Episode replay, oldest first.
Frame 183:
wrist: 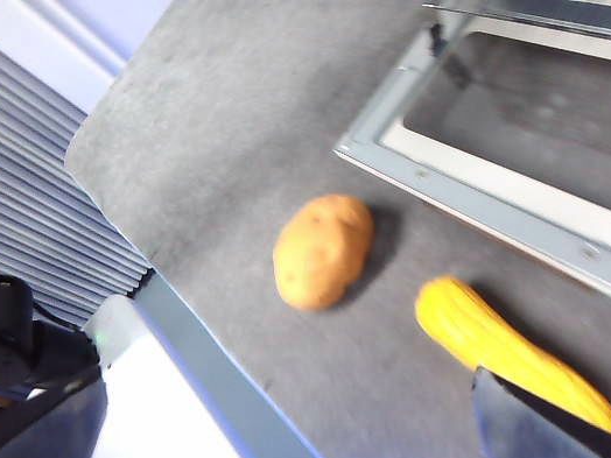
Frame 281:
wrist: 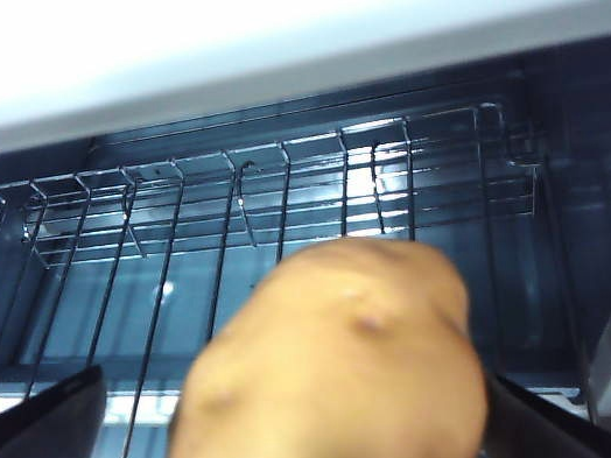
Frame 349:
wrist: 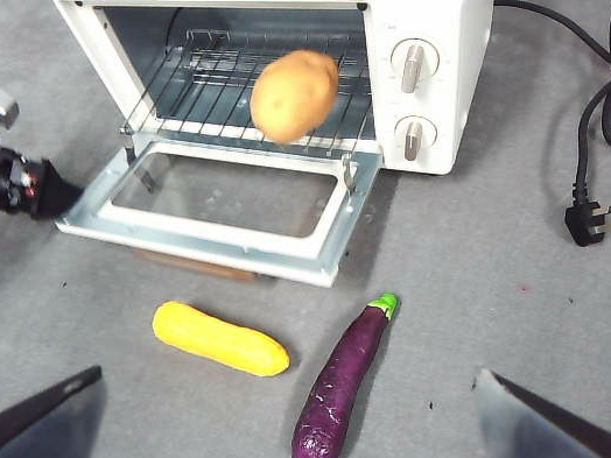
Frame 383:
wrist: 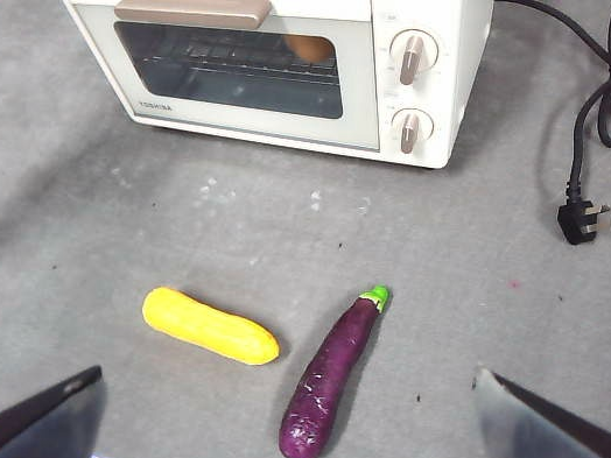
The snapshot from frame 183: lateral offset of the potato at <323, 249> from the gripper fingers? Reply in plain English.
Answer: Approximately 23 mm to the right.
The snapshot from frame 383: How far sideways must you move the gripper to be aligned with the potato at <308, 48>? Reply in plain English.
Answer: Approximately 15 mm to the right.
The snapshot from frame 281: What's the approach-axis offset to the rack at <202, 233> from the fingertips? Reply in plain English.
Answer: About 166 mm.
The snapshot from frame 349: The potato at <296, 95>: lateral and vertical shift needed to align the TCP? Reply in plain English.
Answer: Move 4 mm to the right and 55 mm up to align with the potato at <296, 95>.
